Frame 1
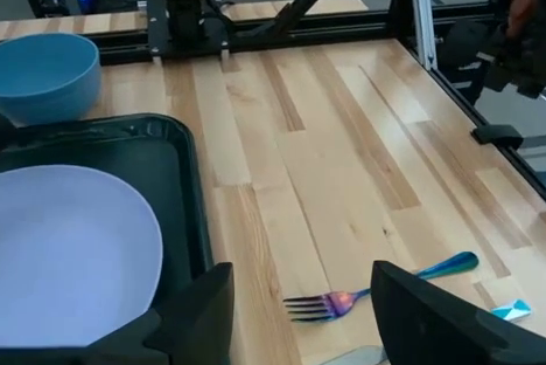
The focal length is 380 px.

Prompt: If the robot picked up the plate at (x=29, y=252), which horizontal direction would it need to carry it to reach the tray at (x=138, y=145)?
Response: Right.

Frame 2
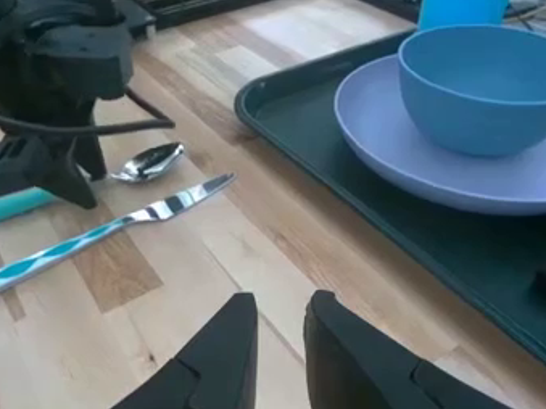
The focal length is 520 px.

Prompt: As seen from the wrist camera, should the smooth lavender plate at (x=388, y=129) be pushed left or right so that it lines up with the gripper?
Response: Left.

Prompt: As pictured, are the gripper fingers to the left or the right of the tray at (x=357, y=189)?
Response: Left.

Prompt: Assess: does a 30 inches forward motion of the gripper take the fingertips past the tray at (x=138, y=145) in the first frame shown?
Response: Yes.

